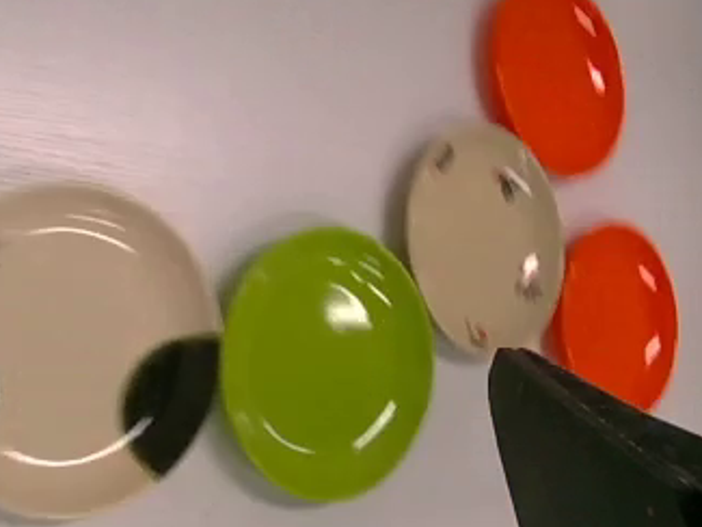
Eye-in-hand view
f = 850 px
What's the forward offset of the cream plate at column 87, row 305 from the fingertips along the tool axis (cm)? 15.7 cm
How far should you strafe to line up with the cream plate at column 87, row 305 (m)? 0.079 m to the left
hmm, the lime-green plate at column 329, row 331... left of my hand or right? Right
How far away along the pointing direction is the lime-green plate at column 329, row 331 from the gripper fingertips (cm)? 19.3 cm
